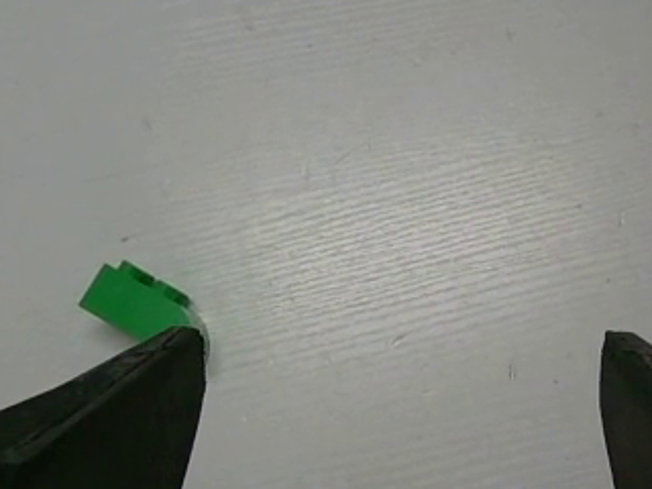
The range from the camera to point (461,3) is 363 mm.
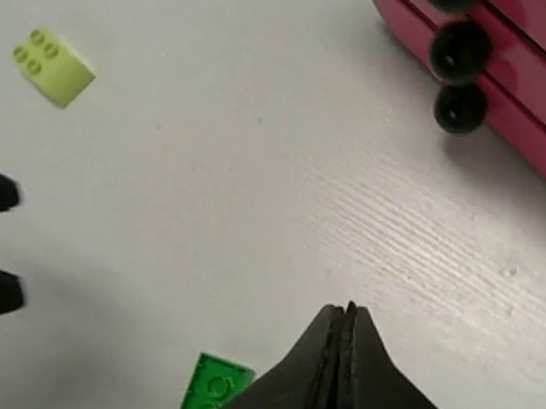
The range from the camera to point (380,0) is 392 mm.
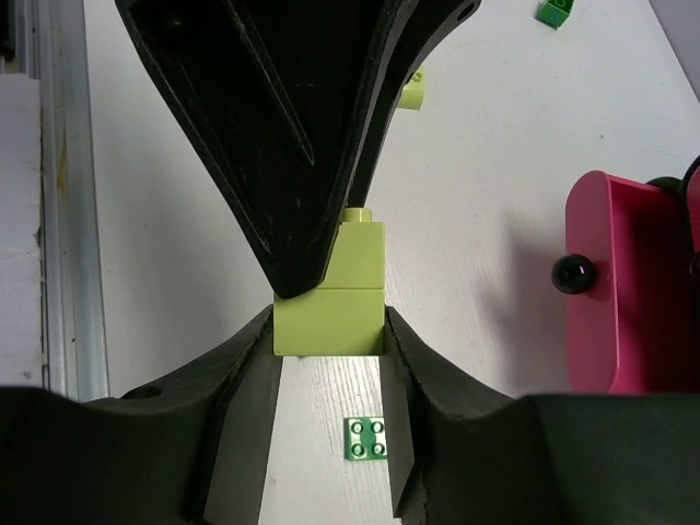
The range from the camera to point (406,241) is 401 mm.
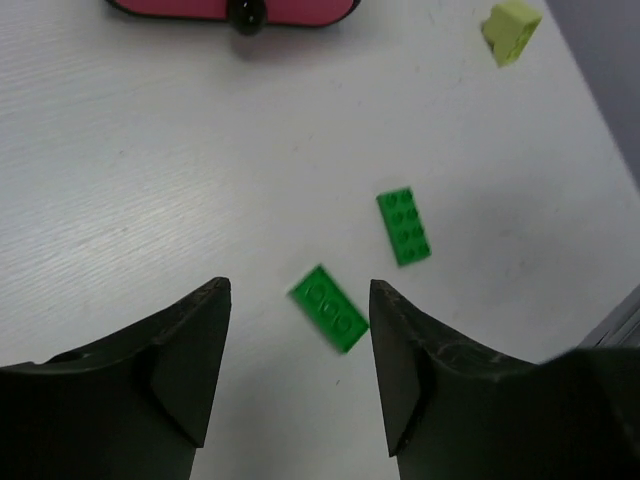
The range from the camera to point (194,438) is 106 mm.
